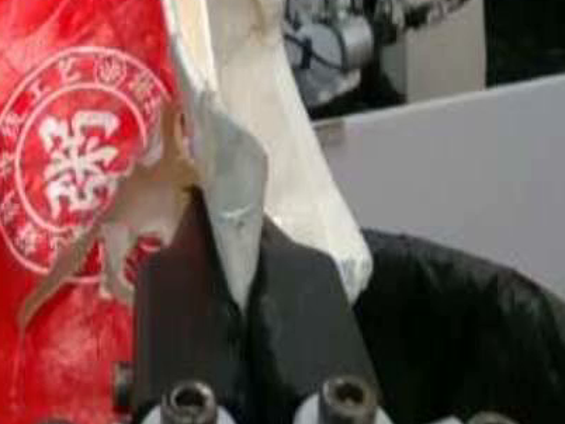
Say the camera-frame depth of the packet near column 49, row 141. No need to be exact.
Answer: 0.16 metres or so.
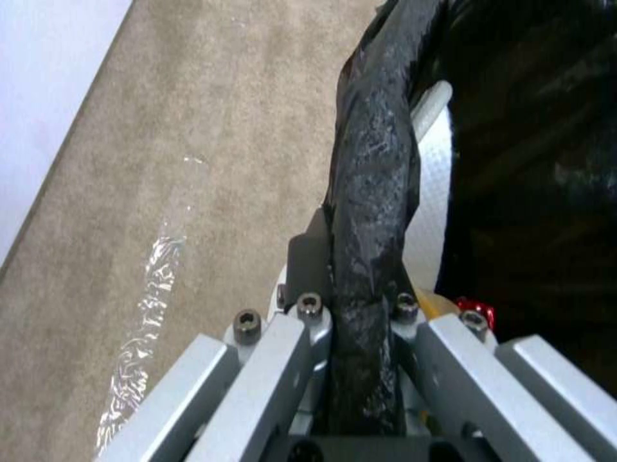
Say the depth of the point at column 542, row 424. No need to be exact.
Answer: 0.06 metres or so.
